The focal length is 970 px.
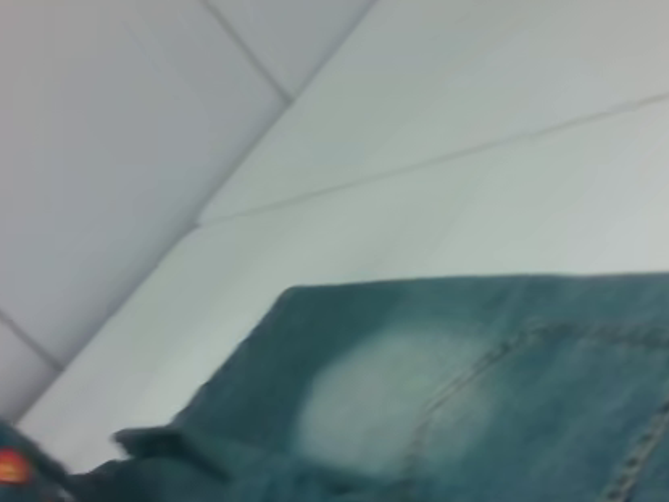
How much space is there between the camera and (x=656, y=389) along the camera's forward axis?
36.7 centimetres

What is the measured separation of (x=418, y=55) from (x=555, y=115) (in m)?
0.314

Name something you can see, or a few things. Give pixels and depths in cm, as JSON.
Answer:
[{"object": "shorts", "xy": [532, 438], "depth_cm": 39.9}]

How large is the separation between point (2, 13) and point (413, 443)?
0.651m

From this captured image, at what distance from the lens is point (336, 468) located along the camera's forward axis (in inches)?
19.15

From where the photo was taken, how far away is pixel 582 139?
582mm

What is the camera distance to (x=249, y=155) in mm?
1072

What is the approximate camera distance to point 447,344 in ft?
1.638

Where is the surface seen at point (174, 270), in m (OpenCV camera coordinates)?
(-0.154, 0.019, 0.942)

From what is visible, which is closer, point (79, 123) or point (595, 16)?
point (595, 16)

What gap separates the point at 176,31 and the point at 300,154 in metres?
0.203

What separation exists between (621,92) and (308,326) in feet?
0.789

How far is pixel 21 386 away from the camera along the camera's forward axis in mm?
928

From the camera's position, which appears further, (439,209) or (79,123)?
(79,123)

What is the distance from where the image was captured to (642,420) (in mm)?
361

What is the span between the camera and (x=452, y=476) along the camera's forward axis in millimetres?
419

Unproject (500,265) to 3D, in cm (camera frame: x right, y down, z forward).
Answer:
(9.1, 0.8, 53.7)
